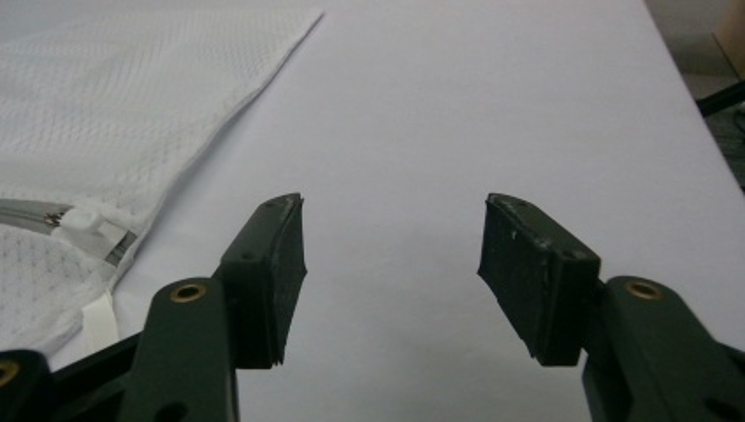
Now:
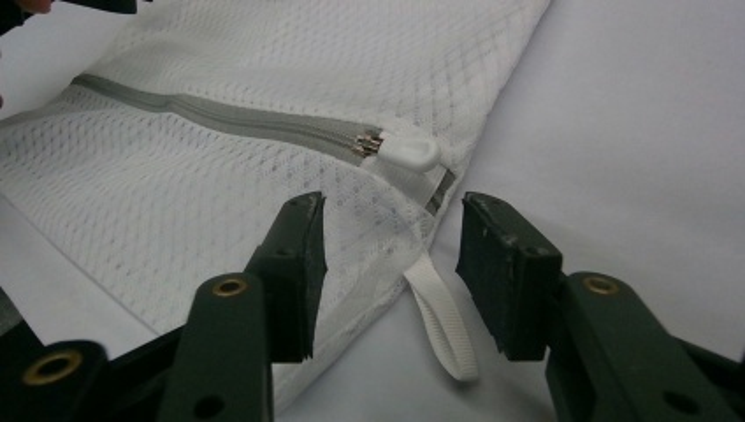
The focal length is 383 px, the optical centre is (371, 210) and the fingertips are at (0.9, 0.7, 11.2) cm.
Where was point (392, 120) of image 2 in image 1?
[83, 199]
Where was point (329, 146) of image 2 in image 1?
[27, 223]
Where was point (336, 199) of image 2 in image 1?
[30, 262]
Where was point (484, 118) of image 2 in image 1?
[163, 194]
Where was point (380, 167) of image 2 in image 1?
[66, 234]
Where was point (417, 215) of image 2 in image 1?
[96, 265]
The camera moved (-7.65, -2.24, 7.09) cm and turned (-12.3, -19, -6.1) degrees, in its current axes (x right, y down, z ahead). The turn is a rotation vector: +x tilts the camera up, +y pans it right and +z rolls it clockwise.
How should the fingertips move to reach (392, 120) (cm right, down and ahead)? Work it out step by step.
Same point in image 1: (83, 199)
Lens distortion: small
With the camera's turn undone = (83, 199) rotated by (12.3, 19, 6.1) degrees = (247, 102)
Disparity in x = 247 − 392 = -145 px
Pixels from centre = 247 − 371 = -124 px
Depth = (focal length × move right − pixels from centre × move ahead) / disparity = (383 × (-7.65) − (-124) × 7.09) / (-145) = (-2929.95 − (-879.16)) / (-145) = -2050.79 / (-145) = 14.1 cm
Right of the camera = (x − centre x) × depth / focal length = (392 − 371) × 14.1 / 383 = 0.8 cm
Down from the camera = (y − centre y) × depth / focal length = (120 − 210) × 14.1 / 383 = -3.3 cm
From the fingertips = (right, down, depth) − fingertips = (0.8, -3.3, 14.1) − (0.9, 0.7, 11.2) = (-0.1, -4.0, 2.9) cm
Between the fingers? no
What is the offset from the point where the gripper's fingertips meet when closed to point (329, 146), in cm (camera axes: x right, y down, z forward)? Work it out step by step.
Same point in image 1: (27, 223)
Lens distortion: small
With the camera's turn undone = (27, 223) rotated by (12.3, 19, 6.1) degrees = (209, 120)
Disparity in x = 209 − 329 = -120 px
Pixels from centre = 209 − 371 = -162 px
Depth = (focal length × move right − pixels from centre × move ahead) / disparity = (383 × (-7.65) − (-162) × 7.09) / (-120) = (-2929.95 − (-1148.58)) / (-120) = -1781.37 / (-120) = 14.8 cm
Right of the camera = (x − centre x) × depth / focal length = (329 − 371) × 14.8 / 383 = -1.6 cm
Down from the camera = (y − centre y) × depth / focal length = (146 − 210) × 14.8 / 383 = -2.5 cm
From the fingertips = (right, down, depth) − fingertips = (-1.6, -2.5, 14.8) − (0.9, 0.7, 11.2) = (-2.5, -3.2, 3.6) cm
Between the fingers? no
